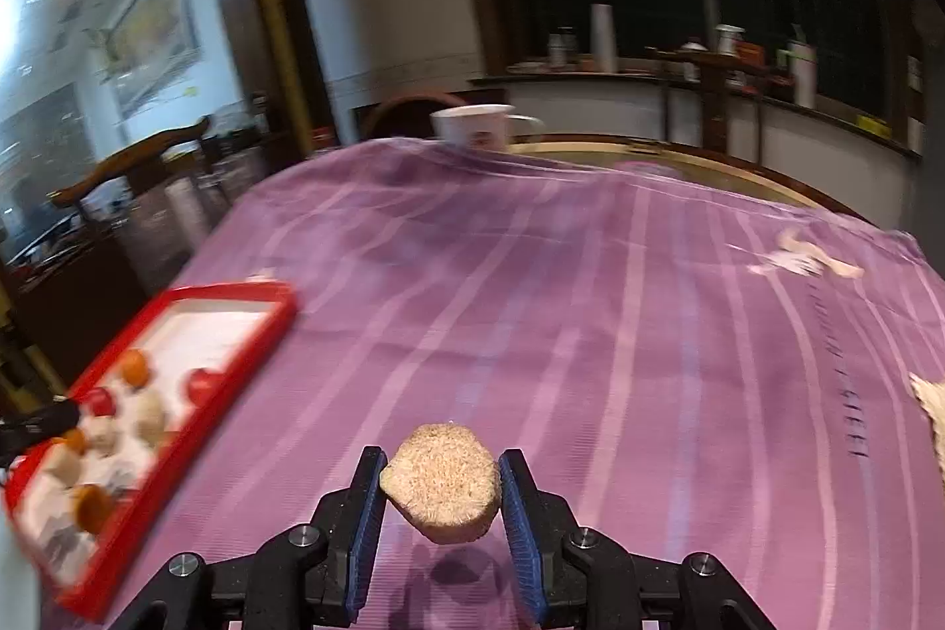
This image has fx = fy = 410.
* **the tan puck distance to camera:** 4.1 in
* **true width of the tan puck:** 1.3 in
